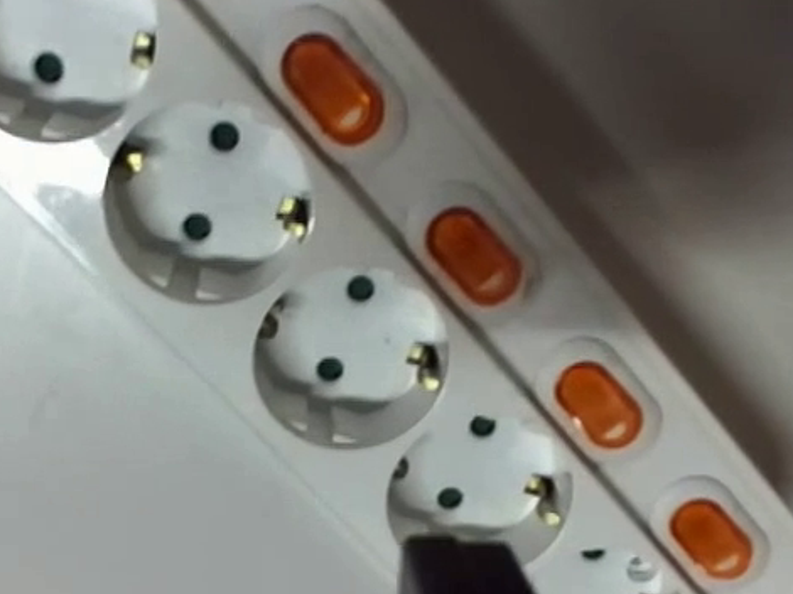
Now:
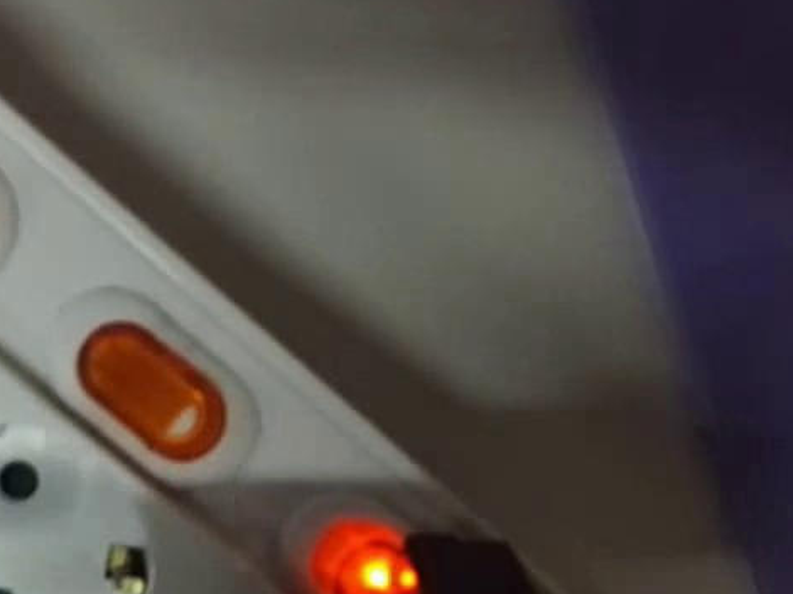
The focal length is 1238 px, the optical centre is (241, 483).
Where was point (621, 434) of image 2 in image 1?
[764, 15]
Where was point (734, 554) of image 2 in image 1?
out of view
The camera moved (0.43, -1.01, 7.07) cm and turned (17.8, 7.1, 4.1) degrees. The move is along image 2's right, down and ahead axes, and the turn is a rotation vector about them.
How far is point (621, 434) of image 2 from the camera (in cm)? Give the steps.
Same point in image 1: (764, 15)
Lens distortion: small
With the camera's turn undone = (764, 15) rotated by (-17.8, -7.1, -4.1) degrees = (545, 403)
Parallax in x = 545 − 621 = -76 px
Pixels from centre = 545 − 241 = 304 px
Depth = (focal length × move right − pixels from centre × move ahead) / parallax = (1238 × 0.43 − 304 × 7.07) / (-76) = (532.34 − 2149.28) / (-76) = -1616.94 / (-76) = 21.3 cm
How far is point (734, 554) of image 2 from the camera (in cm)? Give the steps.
Same point in image 1: out of view, so can't triangulate
Depth by eye ≈ 21.8 cm
